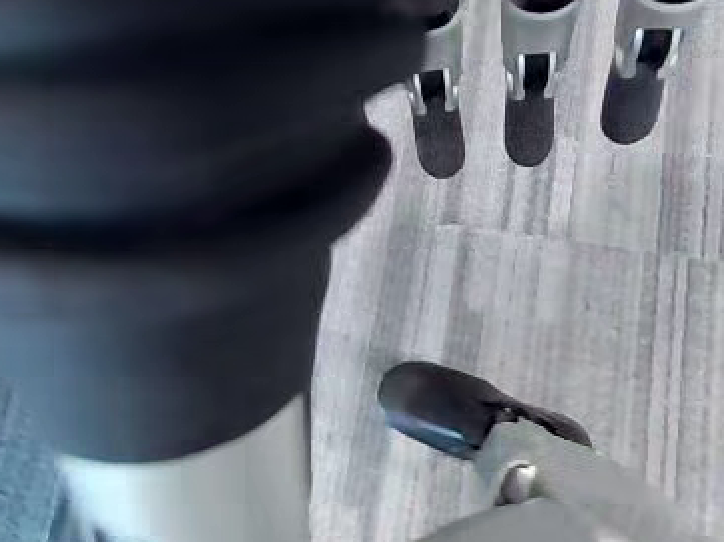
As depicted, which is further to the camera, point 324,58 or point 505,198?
point 505,198

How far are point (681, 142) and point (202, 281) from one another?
61.9 cm

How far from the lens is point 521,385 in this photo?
22.18 inches

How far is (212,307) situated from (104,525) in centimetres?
3.9

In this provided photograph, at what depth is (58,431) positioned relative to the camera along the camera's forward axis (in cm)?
8.1

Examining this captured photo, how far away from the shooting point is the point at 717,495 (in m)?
0.53

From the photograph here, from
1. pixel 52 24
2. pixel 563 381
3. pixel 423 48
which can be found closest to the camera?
pixel 52 24

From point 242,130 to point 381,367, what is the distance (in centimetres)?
53.4

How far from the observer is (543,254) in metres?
0.58

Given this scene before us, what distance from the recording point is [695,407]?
1.772 feet

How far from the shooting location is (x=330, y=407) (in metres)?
0.59

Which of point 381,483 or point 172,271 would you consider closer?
point 172,271

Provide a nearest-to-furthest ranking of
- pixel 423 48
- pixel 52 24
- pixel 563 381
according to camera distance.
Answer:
pixel 52 24, pixel 423 48, pixel 563 381

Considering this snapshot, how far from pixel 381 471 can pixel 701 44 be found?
0.51m

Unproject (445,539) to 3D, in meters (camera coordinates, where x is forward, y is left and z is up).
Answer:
(0.173, -0.023, -0.073)

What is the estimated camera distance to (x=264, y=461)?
0.09m

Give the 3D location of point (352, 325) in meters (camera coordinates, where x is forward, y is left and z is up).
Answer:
(0.598, 0.009, -0.052)

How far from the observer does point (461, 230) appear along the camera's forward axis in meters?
0.60

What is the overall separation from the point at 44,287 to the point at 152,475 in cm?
2.9

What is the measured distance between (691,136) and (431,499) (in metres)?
0.42

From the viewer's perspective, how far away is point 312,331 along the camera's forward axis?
0.09 metres

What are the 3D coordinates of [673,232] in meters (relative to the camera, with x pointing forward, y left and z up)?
(0.568, -0.291, 0.036)

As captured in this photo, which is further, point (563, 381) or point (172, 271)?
point (563, 381)
